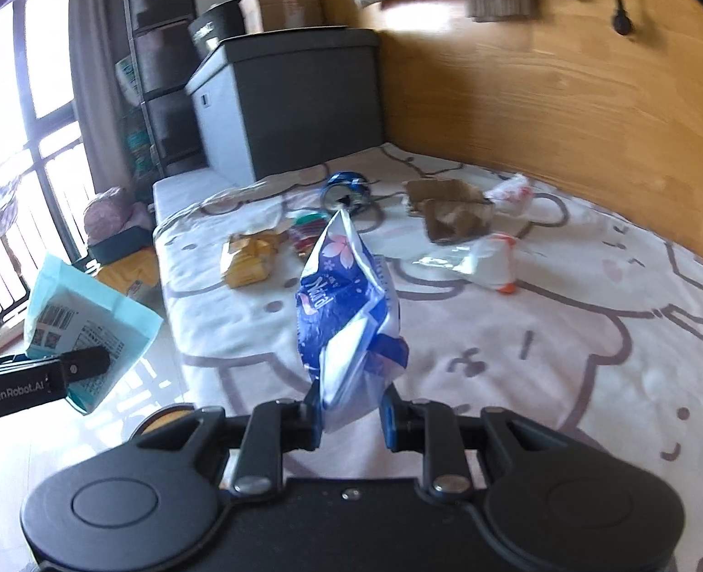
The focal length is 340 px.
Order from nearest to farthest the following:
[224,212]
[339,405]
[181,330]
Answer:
[339,405] → [181,330] → [224,212]

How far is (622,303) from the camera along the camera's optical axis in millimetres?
279

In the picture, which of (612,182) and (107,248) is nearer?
(612,182)

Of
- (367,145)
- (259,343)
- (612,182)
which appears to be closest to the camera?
(259,343)

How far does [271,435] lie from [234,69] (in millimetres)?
707

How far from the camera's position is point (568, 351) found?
9.71 inches

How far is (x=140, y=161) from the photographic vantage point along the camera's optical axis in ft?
4.648

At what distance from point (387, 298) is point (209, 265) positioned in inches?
15.44

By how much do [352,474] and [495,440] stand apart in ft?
0.492

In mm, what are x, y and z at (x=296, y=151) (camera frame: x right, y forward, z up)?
(-122, 709, 301)

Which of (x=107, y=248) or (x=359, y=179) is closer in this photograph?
(x=359, y=179)

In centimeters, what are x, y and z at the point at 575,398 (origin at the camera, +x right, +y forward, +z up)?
(17.1, 20.7, -8.4)

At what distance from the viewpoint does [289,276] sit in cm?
39.7

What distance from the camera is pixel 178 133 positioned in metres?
1.144

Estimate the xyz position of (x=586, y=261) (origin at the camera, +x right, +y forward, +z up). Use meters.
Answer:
(0.291, 0.346, 0.034)

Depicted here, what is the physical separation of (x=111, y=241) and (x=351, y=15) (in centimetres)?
128.2

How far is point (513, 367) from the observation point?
0.804ft

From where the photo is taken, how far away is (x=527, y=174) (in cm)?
53.8

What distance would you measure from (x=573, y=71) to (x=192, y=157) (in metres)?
1.327

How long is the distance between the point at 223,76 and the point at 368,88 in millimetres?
344

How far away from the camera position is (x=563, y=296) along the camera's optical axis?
304 millimetres

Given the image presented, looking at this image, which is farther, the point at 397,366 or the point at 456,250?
the point at 456,250

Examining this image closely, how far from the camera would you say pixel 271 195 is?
0.673m
